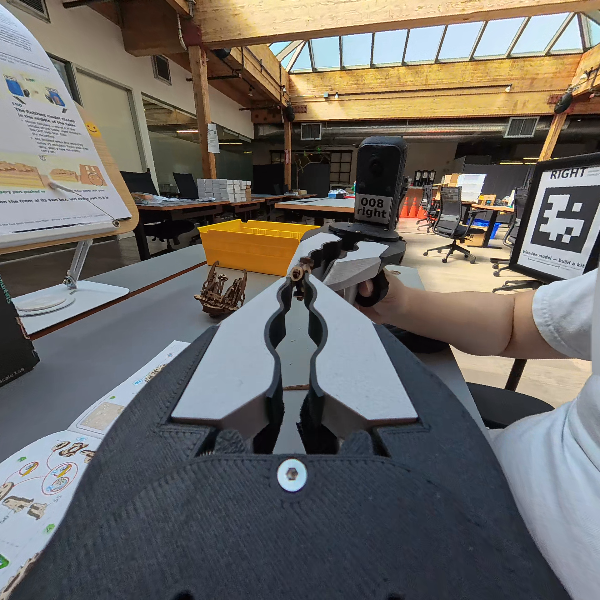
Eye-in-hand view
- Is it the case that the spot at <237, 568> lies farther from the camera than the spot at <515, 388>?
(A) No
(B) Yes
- A
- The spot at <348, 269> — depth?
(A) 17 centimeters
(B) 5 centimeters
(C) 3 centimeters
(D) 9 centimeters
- A
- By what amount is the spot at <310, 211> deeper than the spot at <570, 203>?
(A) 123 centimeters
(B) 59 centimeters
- A
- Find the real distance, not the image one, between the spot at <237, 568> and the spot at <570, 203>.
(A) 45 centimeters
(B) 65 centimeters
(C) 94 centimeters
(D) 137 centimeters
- C
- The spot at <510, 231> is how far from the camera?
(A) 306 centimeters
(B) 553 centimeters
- A
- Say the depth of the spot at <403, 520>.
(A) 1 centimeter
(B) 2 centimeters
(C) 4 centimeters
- C
